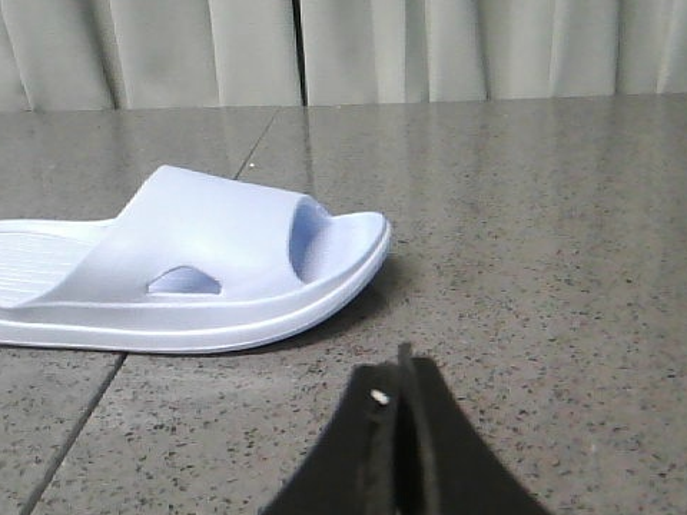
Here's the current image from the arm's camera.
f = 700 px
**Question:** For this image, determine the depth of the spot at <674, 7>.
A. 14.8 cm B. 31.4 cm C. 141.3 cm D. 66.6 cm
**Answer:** D.

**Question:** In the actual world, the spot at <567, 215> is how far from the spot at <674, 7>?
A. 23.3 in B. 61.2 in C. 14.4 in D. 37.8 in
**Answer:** C.

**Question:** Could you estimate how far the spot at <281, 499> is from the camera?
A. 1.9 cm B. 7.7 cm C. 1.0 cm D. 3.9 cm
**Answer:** B.

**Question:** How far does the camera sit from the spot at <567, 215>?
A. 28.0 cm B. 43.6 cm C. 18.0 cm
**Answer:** B.

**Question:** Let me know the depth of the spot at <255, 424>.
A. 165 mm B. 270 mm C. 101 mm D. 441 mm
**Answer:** B.

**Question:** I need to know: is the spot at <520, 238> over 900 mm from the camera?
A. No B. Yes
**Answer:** A.

